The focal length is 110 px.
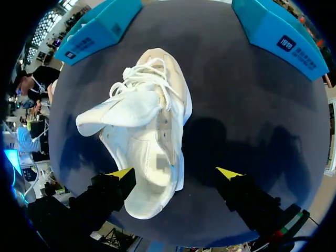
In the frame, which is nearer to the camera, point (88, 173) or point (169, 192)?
point (169, 192)

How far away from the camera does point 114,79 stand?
0.242 meters

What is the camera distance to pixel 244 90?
0.193 m

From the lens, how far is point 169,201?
0.697 ft

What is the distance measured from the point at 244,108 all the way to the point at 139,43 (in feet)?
1.057

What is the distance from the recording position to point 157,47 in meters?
0.225

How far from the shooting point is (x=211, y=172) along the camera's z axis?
0.201 meters

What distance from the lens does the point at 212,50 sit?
0.670 feet

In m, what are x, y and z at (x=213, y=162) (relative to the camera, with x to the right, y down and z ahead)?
(0.076, 0.065, 0.201)

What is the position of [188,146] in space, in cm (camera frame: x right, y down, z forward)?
(2.5, 3.3, 21.0)

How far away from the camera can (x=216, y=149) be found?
0.201 m

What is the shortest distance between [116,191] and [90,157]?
0.279 metres

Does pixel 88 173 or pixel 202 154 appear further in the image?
pixel 88 173

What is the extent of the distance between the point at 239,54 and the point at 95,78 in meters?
0.418

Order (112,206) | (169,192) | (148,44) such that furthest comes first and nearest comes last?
(148,44), (169,192), (112,206)

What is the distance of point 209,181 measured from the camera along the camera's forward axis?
201 millimetres

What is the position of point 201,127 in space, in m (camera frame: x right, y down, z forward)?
(0.050, -0.002, 0.207)

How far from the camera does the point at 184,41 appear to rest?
21.5cm

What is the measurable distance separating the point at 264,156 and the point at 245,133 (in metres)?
0.078

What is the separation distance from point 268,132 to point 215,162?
142mm

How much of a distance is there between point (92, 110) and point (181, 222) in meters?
0.300

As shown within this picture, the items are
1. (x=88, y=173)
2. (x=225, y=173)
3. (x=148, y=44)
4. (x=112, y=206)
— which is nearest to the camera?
(x=112, y=206)

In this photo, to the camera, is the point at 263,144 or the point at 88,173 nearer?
the point at 263,144
